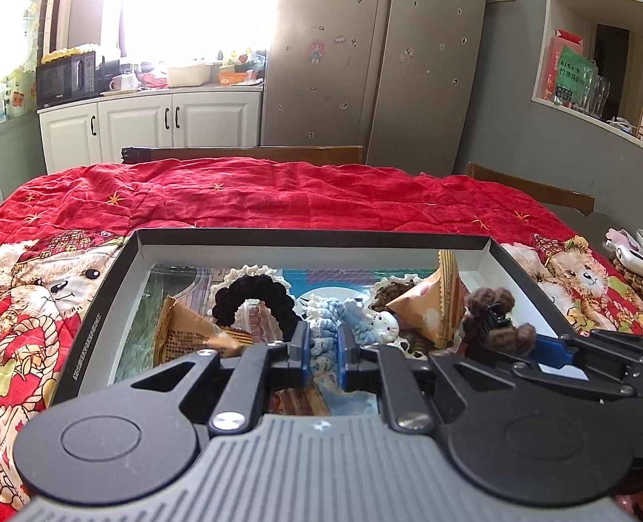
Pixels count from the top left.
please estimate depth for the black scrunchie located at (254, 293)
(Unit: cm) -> That's 18.2 cm.
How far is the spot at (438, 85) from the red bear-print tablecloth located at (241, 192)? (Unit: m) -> Around 1.221 m, point to point.
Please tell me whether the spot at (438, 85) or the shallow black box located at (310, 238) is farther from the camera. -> The spot at (438, 85) lies farther out.
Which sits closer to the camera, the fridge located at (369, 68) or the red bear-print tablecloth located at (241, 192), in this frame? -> Going with the red bear-print tablecloth.
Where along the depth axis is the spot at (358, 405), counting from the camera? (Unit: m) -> The depth is 0.162 m.
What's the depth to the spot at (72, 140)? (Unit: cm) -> About 126.8 cm from the camera.
